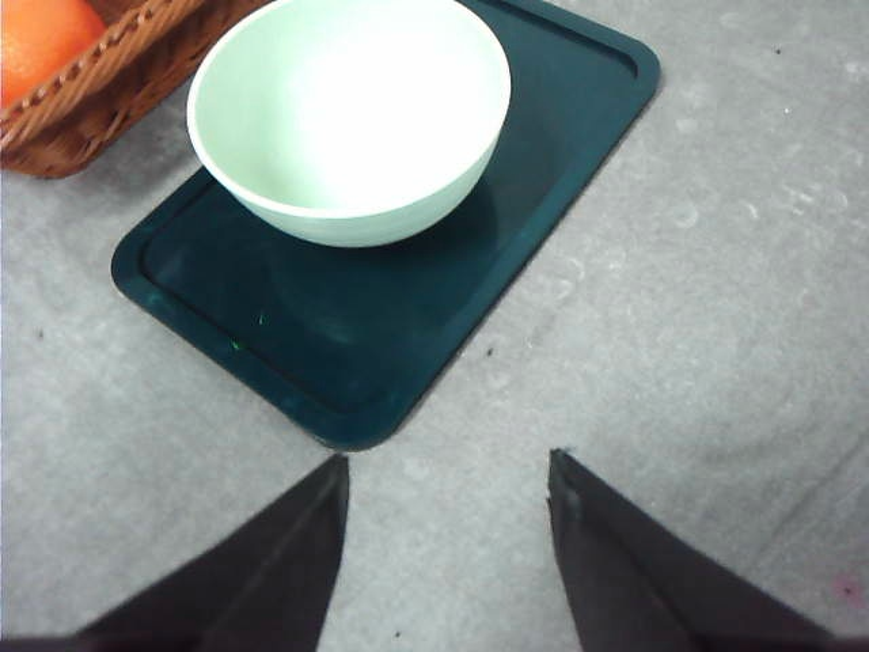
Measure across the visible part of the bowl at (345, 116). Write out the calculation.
Physical size ≈ 12.6 cm
Edge pixels: (188, 123), (503, 123)
Size in pixels = 503 - 188 = 315 px
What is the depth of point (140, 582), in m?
0.23
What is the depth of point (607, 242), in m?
0.29
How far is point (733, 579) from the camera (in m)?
0.08
